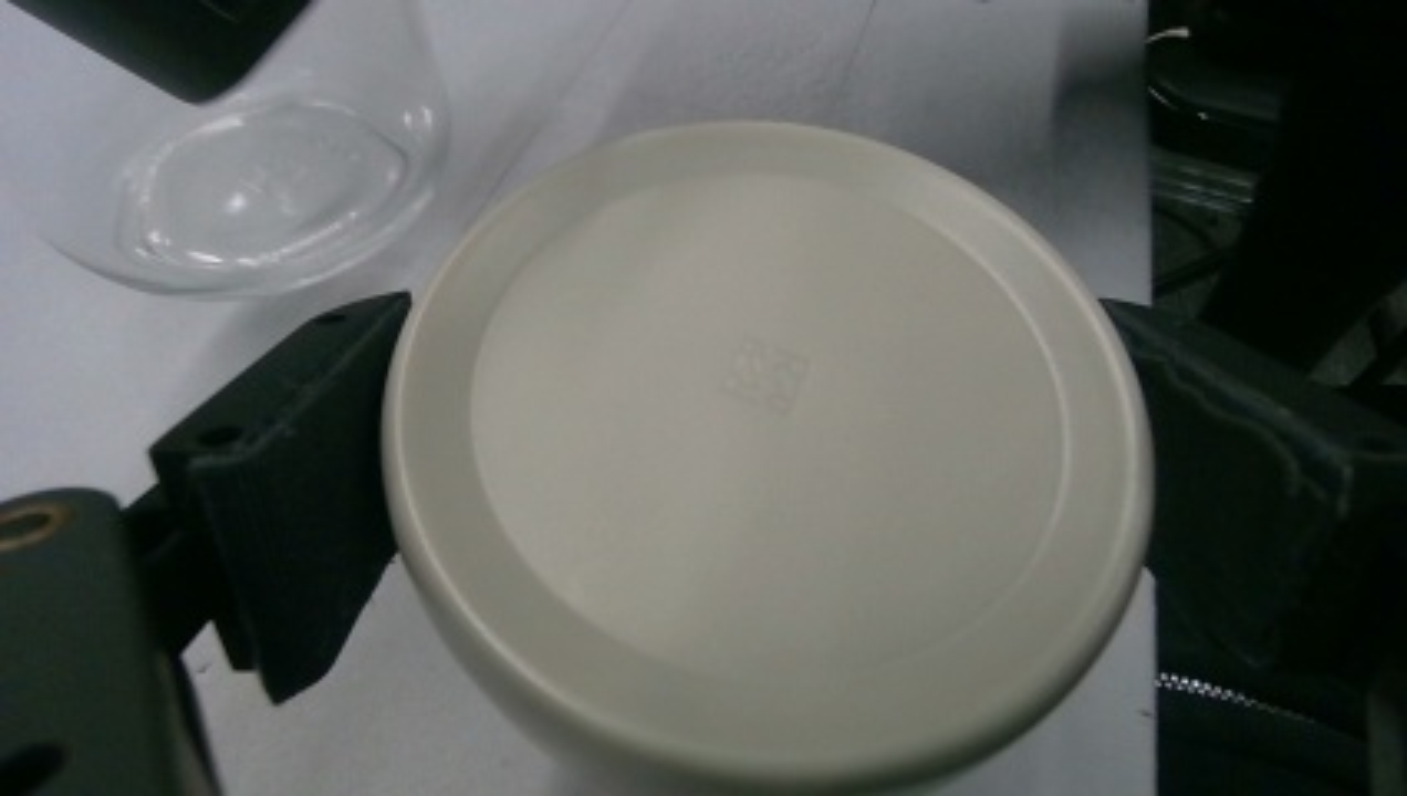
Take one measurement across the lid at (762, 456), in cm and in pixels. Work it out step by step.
True span ≈ 7.5 cm
Endpoints: (389, 456), (1146, 456)
Span in the image = 1146 − 389 = 757 px
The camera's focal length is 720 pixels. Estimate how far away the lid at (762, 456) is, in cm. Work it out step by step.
Distance from the camera = focal length × true span ÷ span in the image = 720 × 7.5 ÷ 757 = 7.1 cm
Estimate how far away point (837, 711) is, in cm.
6.0
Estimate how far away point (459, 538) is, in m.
0.067
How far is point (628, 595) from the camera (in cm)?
6.6
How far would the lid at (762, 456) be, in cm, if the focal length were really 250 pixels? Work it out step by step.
Distance from the camera = focal length × true span ÷ span in the image = 250 × 7.5 ÷ 757 = 2.5 cm
